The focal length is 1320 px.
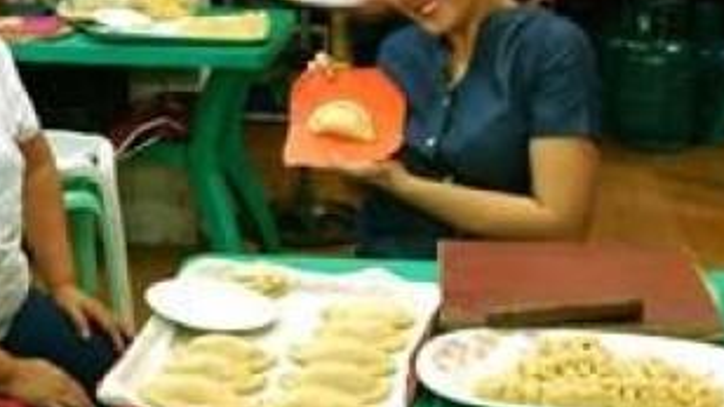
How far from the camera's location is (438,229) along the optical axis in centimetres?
215

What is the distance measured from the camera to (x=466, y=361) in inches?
59.9

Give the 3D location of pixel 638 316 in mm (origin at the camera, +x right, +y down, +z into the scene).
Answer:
(330, 134, 1625)

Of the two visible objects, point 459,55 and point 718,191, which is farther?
point 718,191

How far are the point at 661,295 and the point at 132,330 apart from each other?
49.8 inches

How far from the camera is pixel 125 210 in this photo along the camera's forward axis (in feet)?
14.0

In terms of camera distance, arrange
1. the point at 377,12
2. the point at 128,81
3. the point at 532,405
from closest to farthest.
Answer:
1. the point at 532,405
2. the point at 377,12
3. the point at 128,81

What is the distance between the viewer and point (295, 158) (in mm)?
1960

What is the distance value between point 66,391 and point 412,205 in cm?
61

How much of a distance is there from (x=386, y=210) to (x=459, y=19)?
34 cm

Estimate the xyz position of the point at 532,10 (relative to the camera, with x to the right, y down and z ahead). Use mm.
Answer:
(276, -314, 2156)

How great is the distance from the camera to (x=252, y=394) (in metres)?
1.45

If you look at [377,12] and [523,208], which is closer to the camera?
[523,208]

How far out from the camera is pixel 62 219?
7.93 ft

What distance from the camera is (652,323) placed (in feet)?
5.29

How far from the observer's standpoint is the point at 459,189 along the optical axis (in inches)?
82.1

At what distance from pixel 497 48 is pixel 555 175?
0.76 feet

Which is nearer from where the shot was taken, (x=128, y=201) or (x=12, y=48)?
(x=12, y=48)

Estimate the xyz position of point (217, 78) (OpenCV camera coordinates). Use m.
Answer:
(-0.40, -0.35, 3.66)

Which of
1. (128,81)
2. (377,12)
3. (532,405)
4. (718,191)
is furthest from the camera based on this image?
(718,191)

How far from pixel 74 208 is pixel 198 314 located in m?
1.38

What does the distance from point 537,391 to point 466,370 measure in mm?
95

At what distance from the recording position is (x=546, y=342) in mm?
1563
